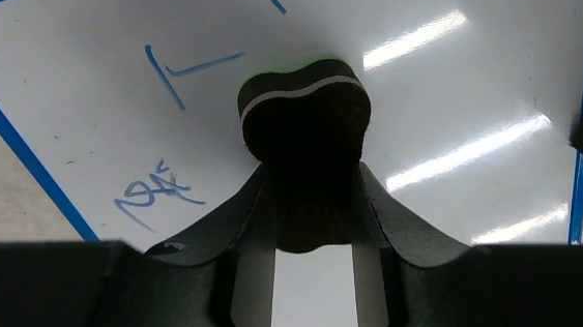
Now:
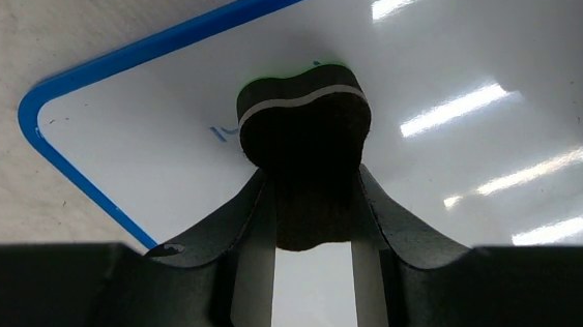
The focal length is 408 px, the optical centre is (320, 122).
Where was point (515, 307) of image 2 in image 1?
on the gripper
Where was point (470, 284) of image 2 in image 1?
on the gripper
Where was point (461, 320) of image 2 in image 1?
on the gripper
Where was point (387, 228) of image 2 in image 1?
on the gripper
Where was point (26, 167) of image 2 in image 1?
out of view
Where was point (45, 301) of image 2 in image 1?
on the gripper
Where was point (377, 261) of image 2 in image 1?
on the gripper
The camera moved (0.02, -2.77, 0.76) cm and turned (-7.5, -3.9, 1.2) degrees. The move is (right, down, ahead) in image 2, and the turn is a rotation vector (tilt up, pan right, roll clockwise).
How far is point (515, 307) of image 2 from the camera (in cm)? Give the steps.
Same point in image 1: it moves with the camera, so can't triangulate
Depth by eye ≈ 3.0 cm
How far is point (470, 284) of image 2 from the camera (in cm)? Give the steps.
Same point in image 1: it moves with the camera, so can't triangulate
Depth by eye ≈ 3.6 cm
